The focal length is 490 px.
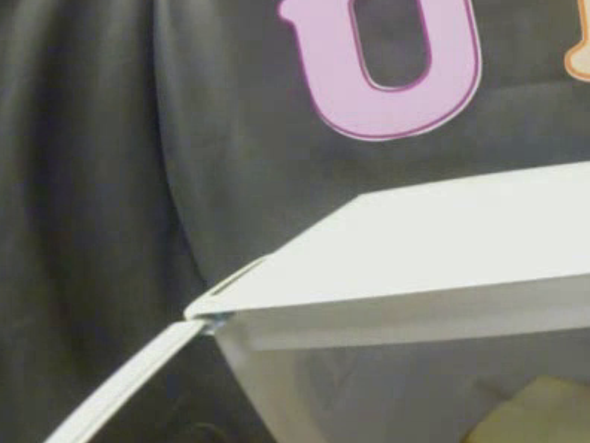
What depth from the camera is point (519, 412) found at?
29.8cm

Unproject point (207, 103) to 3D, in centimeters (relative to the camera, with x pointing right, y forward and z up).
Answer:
(-17.3, 80.5, 22.3)

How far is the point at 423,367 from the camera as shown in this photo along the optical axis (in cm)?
45.1

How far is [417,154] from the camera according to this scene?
62.8 cm

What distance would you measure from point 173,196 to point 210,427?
713mm

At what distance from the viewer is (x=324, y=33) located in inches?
25.81

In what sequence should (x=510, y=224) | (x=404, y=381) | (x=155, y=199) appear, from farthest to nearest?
1. (x=155, y=199)
2. (x=404, y=381)
3. (x=510, y=224)

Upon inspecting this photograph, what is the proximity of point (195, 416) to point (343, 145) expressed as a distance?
1.709 feet

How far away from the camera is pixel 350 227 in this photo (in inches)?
14.58

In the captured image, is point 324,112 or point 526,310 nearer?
point 526,310

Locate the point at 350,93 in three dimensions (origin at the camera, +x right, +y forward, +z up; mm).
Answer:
(65, 658, 202)

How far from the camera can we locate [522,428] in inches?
11.01

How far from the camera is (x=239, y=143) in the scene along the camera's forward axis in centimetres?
79.3

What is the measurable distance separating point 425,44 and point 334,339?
491 millimetres

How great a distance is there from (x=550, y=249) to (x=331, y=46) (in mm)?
552

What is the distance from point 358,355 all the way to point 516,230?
235 millimetres

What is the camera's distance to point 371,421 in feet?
1.240

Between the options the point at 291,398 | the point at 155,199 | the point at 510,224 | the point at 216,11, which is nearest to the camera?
the point at 510,224

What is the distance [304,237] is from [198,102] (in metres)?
0.534

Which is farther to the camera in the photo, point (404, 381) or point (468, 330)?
point (404, 381)

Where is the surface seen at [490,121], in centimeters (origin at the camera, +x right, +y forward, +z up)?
(23.7, 55.7, 14.8)

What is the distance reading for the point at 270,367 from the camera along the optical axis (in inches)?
11.13

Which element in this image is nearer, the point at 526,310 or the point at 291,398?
the point at 526,310
